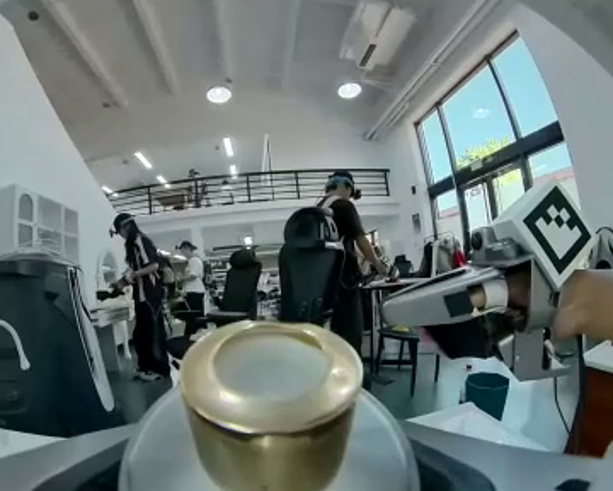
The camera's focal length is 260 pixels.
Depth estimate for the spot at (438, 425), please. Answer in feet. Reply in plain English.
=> Maybe 1.6 feet.
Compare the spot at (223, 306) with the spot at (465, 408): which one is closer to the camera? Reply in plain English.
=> Closer: the spot at (465, 408)
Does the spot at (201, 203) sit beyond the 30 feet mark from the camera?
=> No
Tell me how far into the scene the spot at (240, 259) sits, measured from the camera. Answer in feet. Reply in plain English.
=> Roughly 6.3 feet.
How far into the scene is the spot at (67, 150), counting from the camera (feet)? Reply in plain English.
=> The spot at (67, 150) sits about 7.4 feet away.
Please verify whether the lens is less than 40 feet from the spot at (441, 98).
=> Yes
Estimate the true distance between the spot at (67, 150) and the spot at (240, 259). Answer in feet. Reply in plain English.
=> approx 8.6 feet
